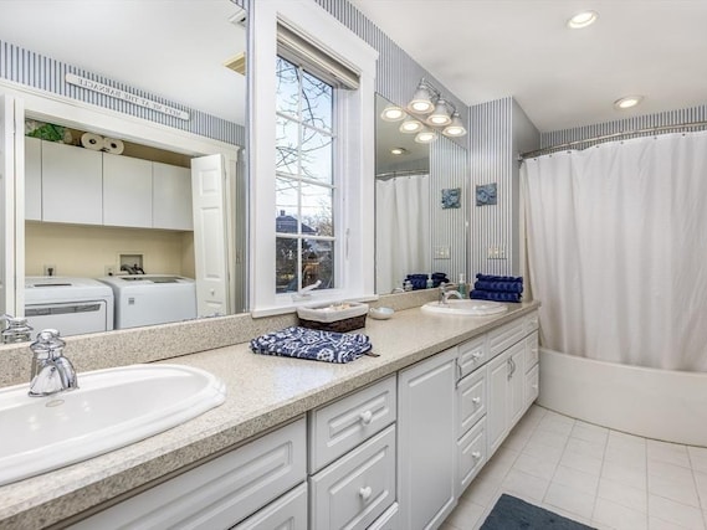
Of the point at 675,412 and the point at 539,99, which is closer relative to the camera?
the point at 675,412

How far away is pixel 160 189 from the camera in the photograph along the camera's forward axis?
1.15m

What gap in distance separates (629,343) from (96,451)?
3.08 meters

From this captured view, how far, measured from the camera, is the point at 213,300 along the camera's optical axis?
4.13 feet

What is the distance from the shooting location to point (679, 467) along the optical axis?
203 cm

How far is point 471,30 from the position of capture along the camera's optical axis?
1.99 metres

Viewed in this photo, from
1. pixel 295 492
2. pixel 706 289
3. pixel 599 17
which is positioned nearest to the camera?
pixel 295 492

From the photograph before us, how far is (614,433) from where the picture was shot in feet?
8.02

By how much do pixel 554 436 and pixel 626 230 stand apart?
1.50m

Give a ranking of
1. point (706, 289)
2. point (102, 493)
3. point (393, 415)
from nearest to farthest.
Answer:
point (102, 493) → point (393, 415) → point (706, 289)

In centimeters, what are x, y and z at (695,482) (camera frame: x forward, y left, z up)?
(189, -179, -114)

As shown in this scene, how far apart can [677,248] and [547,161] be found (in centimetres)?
105

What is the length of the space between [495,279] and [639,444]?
1.35 metres

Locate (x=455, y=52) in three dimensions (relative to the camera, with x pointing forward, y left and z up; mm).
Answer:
(2200, -615, 1276)

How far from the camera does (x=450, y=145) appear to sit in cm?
277

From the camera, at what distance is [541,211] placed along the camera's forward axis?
9.49 feet

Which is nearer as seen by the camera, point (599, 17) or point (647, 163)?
point (599, 17)

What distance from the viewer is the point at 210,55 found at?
1267 millimetres

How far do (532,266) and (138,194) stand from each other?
2793 mm

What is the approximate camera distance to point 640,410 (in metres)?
2.42

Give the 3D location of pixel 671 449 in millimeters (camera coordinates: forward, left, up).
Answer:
(2229, -1970, -1146)

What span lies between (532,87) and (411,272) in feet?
5.27

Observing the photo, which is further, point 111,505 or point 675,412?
point 675,412
